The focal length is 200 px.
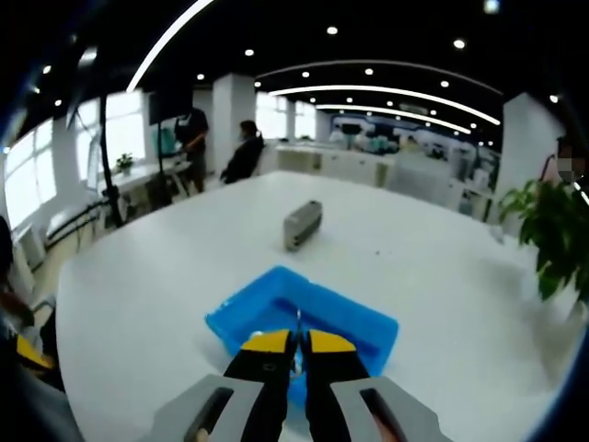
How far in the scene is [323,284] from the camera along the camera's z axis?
30.3 cm

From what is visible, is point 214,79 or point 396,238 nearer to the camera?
point 396,238

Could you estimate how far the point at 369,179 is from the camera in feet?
7.510

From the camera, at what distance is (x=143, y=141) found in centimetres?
275.4

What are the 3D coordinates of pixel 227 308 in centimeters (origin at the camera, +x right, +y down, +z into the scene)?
(-7.7, 8.3, 19.6)

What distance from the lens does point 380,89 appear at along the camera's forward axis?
3146mm

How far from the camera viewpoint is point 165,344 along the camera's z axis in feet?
0.583

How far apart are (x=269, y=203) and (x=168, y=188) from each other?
186.6 centimetres

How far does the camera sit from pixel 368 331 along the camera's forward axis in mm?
193

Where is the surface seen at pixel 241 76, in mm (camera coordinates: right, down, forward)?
(-1108, -3141, 2821)

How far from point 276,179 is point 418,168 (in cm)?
105.5

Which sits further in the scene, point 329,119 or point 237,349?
point 329,119

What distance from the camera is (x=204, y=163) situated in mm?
2178

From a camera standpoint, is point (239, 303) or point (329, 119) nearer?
point (239, 303)

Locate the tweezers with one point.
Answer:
[297, 321]

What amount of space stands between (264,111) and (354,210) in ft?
16.803

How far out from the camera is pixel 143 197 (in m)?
1.950

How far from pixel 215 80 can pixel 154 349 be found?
14.928 ft
